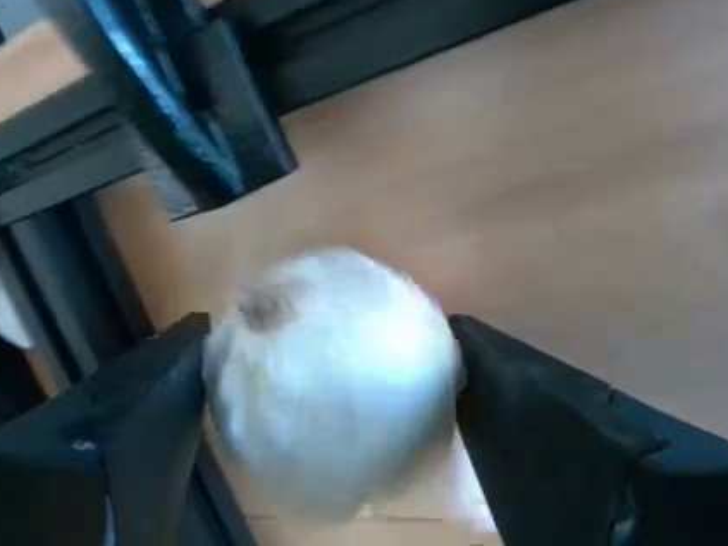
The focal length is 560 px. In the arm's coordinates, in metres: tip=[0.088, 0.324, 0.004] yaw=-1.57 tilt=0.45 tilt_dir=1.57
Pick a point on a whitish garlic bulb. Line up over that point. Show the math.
Whitish garlic bulb: pixel (333, 367)
Spot straight below the gripper: (333, 338)
Offset right in the picture ≈ 0.009 m
Offset up in the picture ≈ 0.010 m, after correcting for the viewing angle (in raw pixels, the point is below the landing spot)
Picture right, in the arm's axes = (cos(yaw), sin(yaw)) = (cos(-1.57), sin(-1.57)) = (0.001, -1.000)
Picture up, in the arm's axes = (-sin(yaw), cos(yaw)) = (1.000, 0.001)
Move = offset right × picture right + offset up × picture up = 0.009 × (0.001, -1.000) + 0.010 × (1.000, 0.001) = (0.010, -0.009) m
Target = tip + move = (0.088, 0.324) + (0.010, -0.009) = (0.098, 0.315) m
Distance to move = √(0.010² + (-0.009)²) = 0.013 m
Lined up before moving (within 0.02 m)? 0.013 < 0.02, so yes
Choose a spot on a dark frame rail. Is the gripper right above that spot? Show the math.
Dark frame rail: pixel (164, 66)
Spot straight below the gripper: (333, 338)
Offset right in the picture ≈ -0.021 m
Offset up in the picture ≈ 0.052 m
Picture right, in the arm's axes = (cos(yaw), sin(yaw)) = (cos(-1.57), sin(-1.57)) = (0.001, -1.000)
Picture up, in the arm's axes = (-sin(yaw), cos(yaw)) = (1.000, 0.001)
Move = offset right × picture right + offset up × picture up = -0.021 × (0.001, -1.000) + 0.052 × (1.000, 0.001) = (0.052, 0.021) m
Target = tip + move = (0.088, 0.324) + (0.052, 0.021) = (0.140, 0.345) m
Distance to move = √(0.052² + 0.021²) = 0.056 m
Lined up (within 0.02 m)? 0.056 ≥ 0.02, so no
